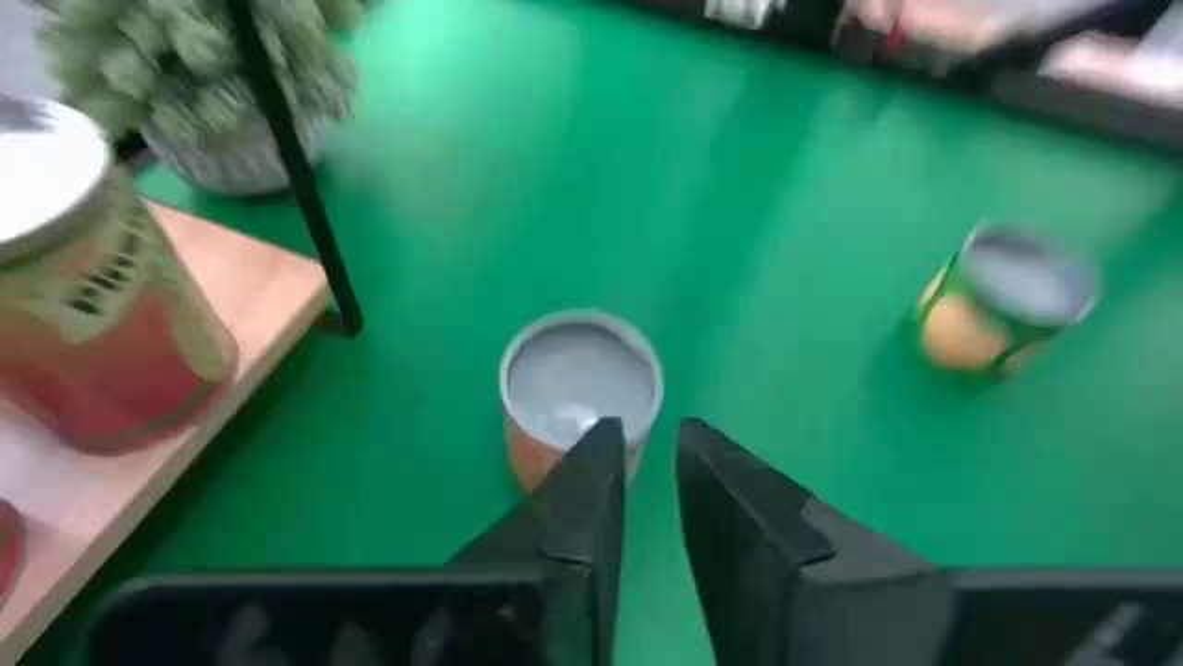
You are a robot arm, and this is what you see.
Is the breadth of the can @ <1012, 293> smaller than 2.4 inches? -> Nope
How far is the can @ <1012, 293> from me, looking through this camera, in inches? -> 11.7
